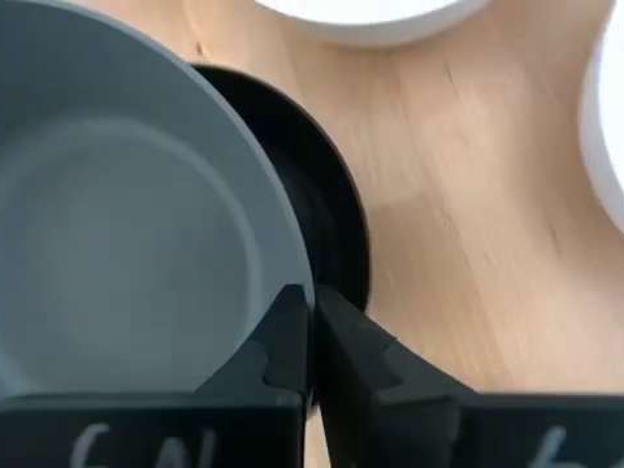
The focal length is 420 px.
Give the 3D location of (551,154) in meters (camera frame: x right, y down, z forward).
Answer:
(0.102, -0.034, 0.189)

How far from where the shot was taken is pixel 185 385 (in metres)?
0.137

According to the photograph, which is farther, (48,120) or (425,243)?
(425,243)

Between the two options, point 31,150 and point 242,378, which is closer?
point 242,378

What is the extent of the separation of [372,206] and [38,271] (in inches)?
5.67

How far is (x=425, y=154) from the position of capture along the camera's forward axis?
0.662 feet

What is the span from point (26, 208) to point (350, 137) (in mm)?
143

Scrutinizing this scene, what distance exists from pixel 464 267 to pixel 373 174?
60mm

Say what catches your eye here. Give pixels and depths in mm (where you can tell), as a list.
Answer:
- black bowl [329,195]
- grey bowl [82,260]: 134 mm

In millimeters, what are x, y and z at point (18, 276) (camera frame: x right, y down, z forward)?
(-99, 14, 135)

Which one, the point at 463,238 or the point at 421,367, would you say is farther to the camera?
the point at 463,238

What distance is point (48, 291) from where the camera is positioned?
0.135 metres

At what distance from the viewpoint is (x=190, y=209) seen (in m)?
0.131

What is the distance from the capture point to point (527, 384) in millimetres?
194

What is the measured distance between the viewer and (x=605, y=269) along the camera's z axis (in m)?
0.185

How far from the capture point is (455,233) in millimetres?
199

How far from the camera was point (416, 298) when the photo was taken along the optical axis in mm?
204

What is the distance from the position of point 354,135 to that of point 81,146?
12.5 cm
